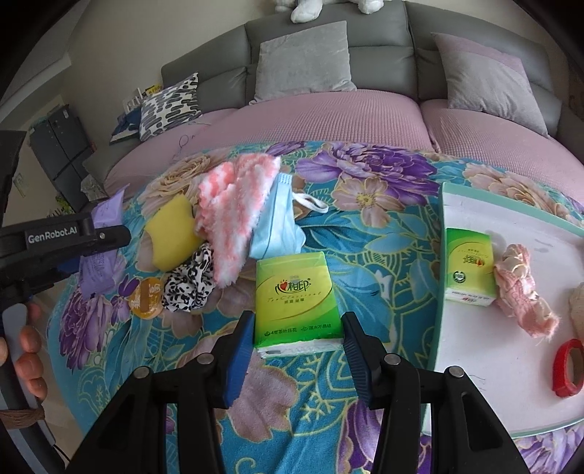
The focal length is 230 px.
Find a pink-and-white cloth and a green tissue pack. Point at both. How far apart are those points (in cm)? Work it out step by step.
Pink-and-white cloth: pixel (234, 219), depth ≈ 17.5 cm
Green tissue pack: pixel (298, 295), depth ≈ 12.2 cm
Difference across the image ≈ 7.3 cm
Depth difference = 17.5 − 12.2 = 5.3 cm
Total distance = √(difference across the image² + depth difference²) = √(7.3² + 5.3²) = 9.0 cm
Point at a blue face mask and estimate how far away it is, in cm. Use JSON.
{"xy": [277, 226], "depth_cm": 16.7}
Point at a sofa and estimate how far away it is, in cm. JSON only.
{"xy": [329, 113], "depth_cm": 45.6}
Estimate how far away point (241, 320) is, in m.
0.106
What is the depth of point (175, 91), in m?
0.846
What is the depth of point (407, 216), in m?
0.215
